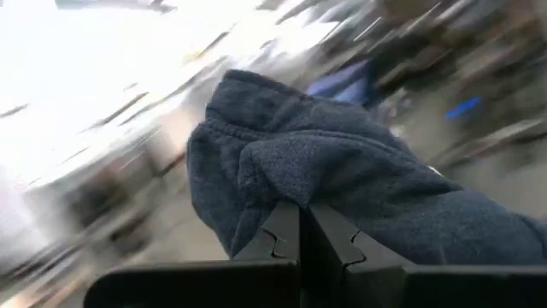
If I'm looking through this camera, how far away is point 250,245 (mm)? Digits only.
67
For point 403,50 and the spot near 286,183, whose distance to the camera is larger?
point 403,50
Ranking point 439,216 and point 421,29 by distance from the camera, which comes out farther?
point 421,29
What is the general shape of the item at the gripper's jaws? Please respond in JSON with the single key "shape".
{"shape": "irregular"}
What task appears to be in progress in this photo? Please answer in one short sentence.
The gripper appears to be picking up or moving a piece of dark fabric.
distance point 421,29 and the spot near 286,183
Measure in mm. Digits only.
3462
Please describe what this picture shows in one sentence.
A black gripper holds a bunched piece of dark blue-grey fabric in front of a heavily motion-blurred, cluttered background with a bright area at the upper left.
